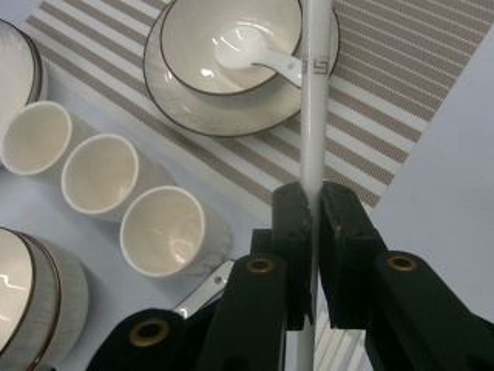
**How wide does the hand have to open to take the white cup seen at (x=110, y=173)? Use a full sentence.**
The physical width of the white cup seen at (x=110, y=173) comes out to 64 mm.

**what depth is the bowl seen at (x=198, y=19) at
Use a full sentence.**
In camera coordinates, the bowl seen at (x=198, y=19) has a depth of 287 mm.

